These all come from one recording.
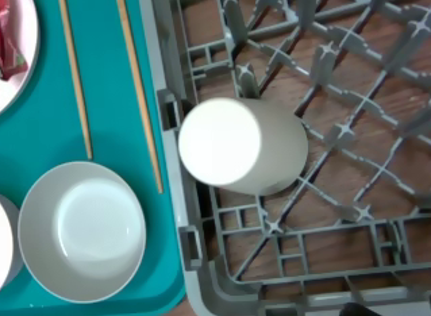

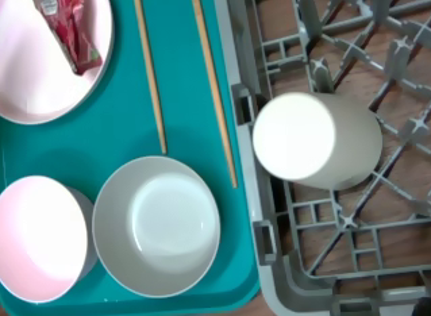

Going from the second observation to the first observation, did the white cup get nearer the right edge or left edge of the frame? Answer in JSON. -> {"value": "left edge"}
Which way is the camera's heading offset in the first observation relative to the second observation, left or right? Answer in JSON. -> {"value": "right"}
